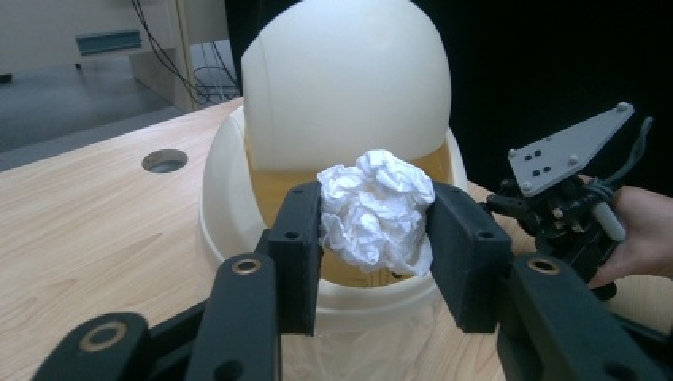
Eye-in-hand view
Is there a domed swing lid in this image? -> Yes.
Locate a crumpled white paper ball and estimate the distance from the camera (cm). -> (376, 208), 9.5 cm
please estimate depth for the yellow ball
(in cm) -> No yellow ball in this image.
